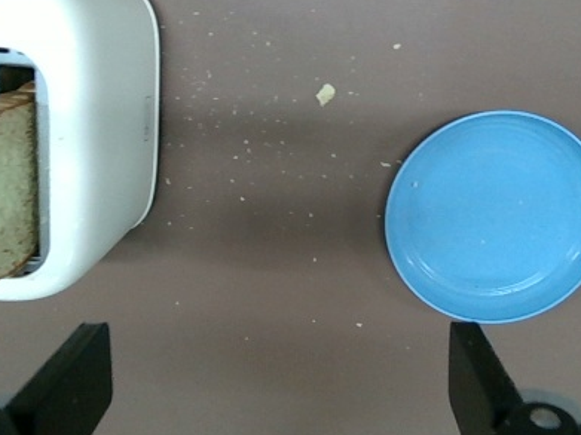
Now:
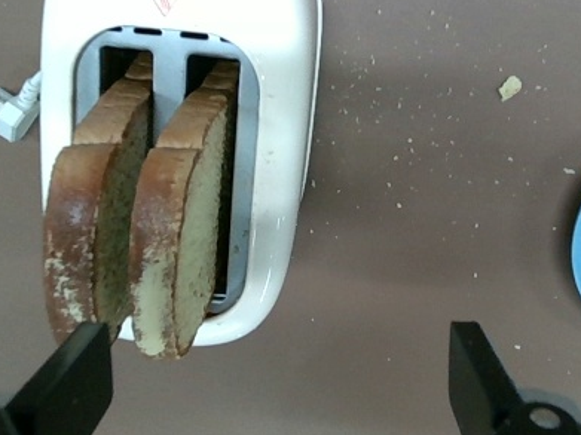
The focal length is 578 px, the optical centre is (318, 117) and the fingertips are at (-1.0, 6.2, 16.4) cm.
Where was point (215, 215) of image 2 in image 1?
[25, 190]
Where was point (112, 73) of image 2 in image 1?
out of view
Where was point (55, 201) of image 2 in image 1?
out of view
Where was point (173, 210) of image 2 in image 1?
out of view
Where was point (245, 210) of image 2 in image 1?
[47, 185]
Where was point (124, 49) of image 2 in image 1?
out of view
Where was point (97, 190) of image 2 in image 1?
out of view
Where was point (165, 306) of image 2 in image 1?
out of view
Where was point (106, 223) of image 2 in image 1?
out of view
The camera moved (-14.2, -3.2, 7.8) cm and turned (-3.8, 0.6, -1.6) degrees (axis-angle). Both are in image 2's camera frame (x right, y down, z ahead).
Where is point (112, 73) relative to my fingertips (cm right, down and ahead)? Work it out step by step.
Same point in image 1: out of view, so can't triangulate
Depth ≈ 28.8 cm
Right of the camera = (x - centre x) * depth / focal length = (112 - 318) * 28.8 / 578 = -10.3 cm
Down from the camera = (y - centre y) * depth / focal length = (73 - 117) * 28.8 / 578 = -2.2 cm
Offset = (right, down, depth) - fingertips = (-10.3, -2.2, 28.8) - (-1.0, 6.2, 16.4) = (-9.3, -8.4, 12.4) cm
Between the fingers? no
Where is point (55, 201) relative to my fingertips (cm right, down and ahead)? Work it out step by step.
Same point in image 1: out of view, so can't triangulate
Depth ≈ 21.3 cm
Right of the camera = (x - centre x) * depth / focal length = (55 - 318) * 21.3 / 578 = -9.7 cm
Down from the camera = (y - centre y) * depth / focal length = (201 - 117) * 21.3 / 578 = 3.1 cm
Offset = (right, down, depth) - fingertips = (-9.7, 3.1, 21.3) - (-1.0, 6.2, 16.4) = (-8.7, -3.1, 4.9) cm
Between the fingers? no
